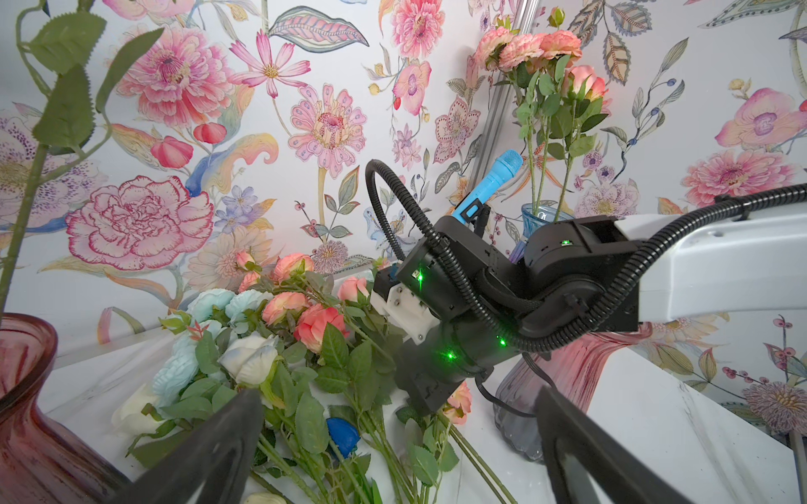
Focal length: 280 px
(1) If the white flower at (248,359) and the pink-grey vase at (576,366) traded places, would the pink-grey vase at (576,366) then be on the right or left of the white flower at (248,359) in the photo?
Solution: Left.
(2) If things can only be pushed rightward in the camera's view, which of the pink-grey vase at (576,366) or the white flower at (248,359) should be pushed to widen the gap between them?
Solution: The pink-grey vase.
